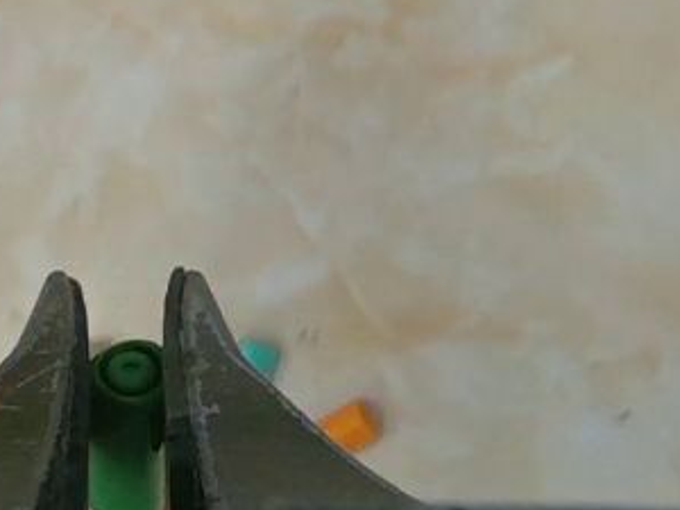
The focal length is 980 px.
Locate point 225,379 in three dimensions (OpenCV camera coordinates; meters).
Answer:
(-0.012, 0.013, 0.101)

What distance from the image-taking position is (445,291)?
293mm

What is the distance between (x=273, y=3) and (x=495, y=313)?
122mm

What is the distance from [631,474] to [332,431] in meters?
0.077

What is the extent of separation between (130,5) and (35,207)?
0.257 ft

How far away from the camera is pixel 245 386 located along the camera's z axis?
100mm

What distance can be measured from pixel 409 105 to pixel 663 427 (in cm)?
11.2

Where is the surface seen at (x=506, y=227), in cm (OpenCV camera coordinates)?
(4.6, -0.8, 29.3)

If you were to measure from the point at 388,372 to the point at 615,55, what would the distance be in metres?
0.112

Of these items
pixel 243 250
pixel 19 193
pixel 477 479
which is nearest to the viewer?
pixel 477 479

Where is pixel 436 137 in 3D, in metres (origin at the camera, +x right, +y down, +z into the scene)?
(0.028, -0.036, 0.302)

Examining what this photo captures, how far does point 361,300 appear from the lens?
29.8cm

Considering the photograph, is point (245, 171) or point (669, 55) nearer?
point (669, 55)

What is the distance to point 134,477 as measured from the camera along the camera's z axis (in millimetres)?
128

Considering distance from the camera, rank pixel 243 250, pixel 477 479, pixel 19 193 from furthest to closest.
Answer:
pixel 19 193
pixel 243 250
pixel 477 479

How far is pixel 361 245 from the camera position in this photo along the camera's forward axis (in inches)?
11.82

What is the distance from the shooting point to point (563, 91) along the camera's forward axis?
0.973ft

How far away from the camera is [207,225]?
31.2 centimetres

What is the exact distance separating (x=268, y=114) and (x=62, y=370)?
0.221m

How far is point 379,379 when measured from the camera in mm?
293

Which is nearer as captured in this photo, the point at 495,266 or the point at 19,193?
the point at 495,266

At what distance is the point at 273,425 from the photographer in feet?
0.300

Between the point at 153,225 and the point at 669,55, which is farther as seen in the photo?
the point at 153,225
